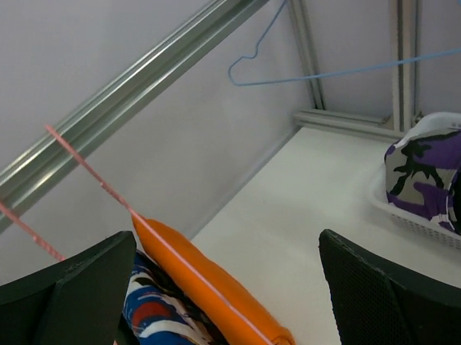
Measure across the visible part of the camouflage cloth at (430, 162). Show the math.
True size ~ 14.0 cm
Edge pixels: (423, 217), (435, 131)
Size in the image = sqrt((435 - 423)**2 + (217 - 131)**2) = 87 px
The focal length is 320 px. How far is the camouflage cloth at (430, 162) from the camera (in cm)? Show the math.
Distance = focal length * true size / size in the image = 320 * 14.0 / 87 = 51.5 cm
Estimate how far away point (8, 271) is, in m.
0.60
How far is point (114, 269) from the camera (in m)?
0.12
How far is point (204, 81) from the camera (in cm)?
72.1
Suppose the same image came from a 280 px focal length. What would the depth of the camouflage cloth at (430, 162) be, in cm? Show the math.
Distance = focal length * true size / size in the image = 280 * 14.0 / 87 = 45.1 cm
